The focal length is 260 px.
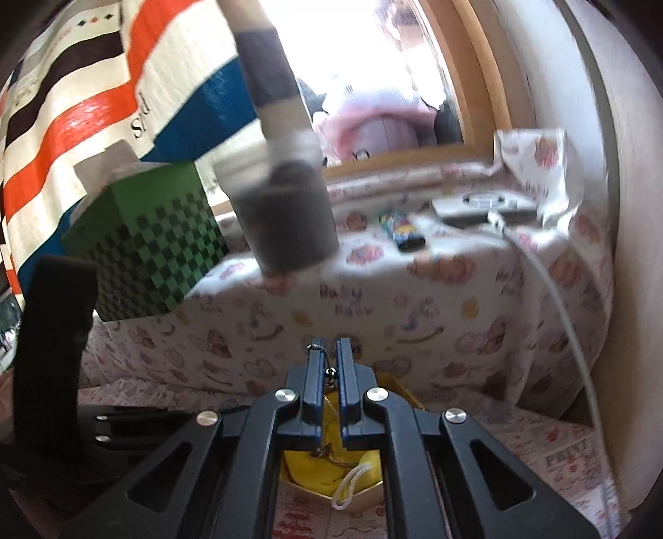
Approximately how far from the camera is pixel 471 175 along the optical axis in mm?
226

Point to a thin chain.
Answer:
[319,348]

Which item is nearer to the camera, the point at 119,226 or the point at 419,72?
the point at 119,226

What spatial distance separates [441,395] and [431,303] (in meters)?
0.12

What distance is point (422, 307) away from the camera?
17.2 cm

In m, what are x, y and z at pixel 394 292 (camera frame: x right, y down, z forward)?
(0.045, 0.008, 0.171)

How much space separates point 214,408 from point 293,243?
0.23 metres

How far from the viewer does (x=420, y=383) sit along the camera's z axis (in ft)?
0.72

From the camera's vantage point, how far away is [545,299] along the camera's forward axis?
0.493 ft

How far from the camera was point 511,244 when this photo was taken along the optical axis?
0.15 meters

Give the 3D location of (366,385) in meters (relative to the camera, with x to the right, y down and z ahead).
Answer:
(0.014, 0.039, 0.088)

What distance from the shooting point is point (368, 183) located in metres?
0.25

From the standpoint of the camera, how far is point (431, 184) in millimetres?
239

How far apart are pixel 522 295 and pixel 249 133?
26.8 cm

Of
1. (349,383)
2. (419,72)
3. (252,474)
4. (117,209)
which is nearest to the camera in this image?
(252,474)

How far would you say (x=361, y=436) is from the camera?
67mm

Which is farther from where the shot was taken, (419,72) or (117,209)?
(419,72)

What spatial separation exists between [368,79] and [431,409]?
41.0 cm
